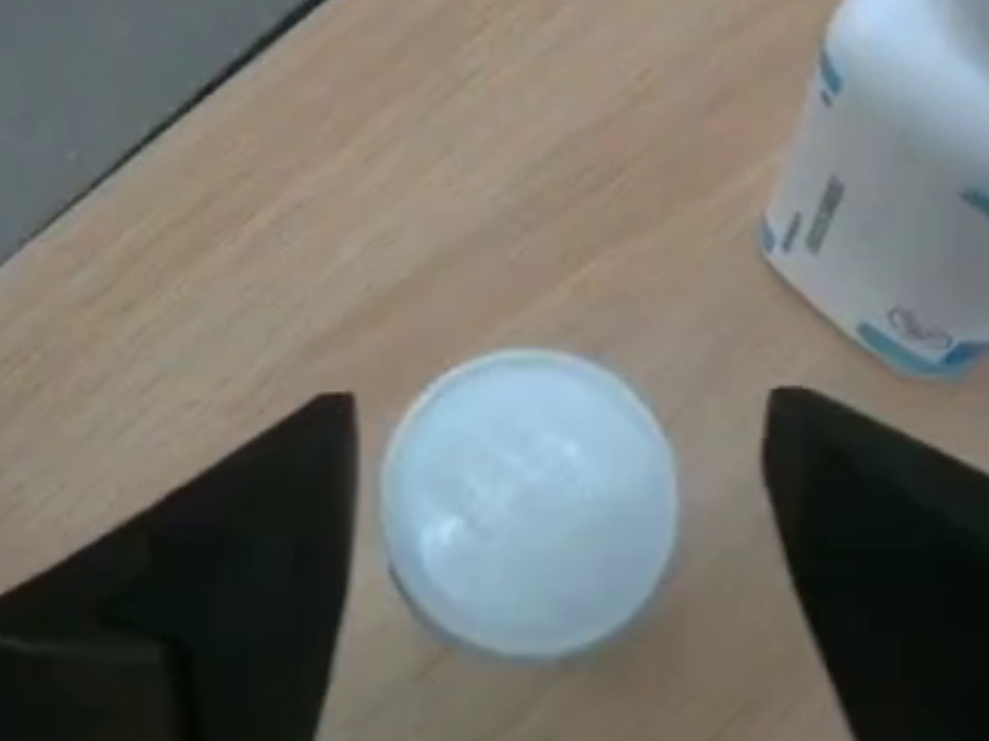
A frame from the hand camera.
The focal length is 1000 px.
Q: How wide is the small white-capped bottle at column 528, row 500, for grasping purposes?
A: 25 mm
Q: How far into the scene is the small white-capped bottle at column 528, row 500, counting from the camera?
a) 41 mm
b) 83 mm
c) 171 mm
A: b)
